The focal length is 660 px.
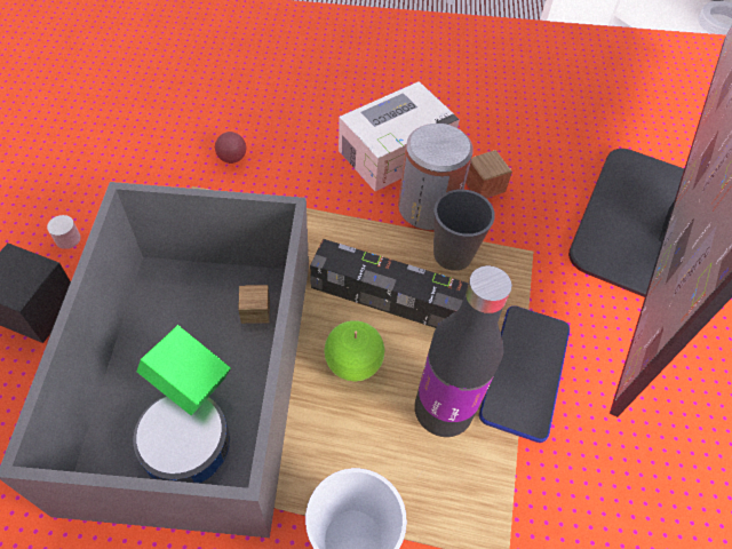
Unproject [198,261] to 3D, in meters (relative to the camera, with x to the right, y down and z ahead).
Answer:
(-0.193, -0.015, 0.751)

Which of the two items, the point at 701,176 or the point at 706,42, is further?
the point at 706,42

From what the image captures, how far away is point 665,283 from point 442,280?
0.698ft

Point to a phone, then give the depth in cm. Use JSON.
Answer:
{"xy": [526, 375], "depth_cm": 68.5}

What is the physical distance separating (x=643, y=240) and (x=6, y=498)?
2.406 ft

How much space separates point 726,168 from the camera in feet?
1.842

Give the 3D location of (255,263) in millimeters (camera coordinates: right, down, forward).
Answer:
(-126, -12, 747)

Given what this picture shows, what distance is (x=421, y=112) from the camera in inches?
32.59

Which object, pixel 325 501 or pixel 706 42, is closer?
pixel 325 501

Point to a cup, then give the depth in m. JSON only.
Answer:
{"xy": [460, 219], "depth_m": 0.761}

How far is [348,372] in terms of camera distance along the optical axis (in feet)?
2.116

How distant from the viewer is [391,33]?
1013mm

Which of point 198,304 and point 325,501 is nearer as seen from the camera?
point 325,501

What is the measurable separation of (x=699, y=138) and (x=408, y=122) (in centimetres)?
33.2

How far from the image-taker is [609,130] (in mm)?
913

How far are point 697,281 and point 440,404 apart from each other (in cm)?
23.2

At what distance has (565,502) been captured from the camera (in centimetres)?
62.5

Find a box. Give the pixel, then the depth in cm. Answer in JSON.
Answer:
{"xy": [386, 284], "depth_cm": 69.4}

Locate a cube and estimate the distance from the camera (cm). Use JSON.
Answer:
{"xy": [488, 174], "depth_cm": 80.2}

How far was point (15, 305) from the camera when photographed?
638 mm

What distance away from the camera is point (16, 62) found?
938mm
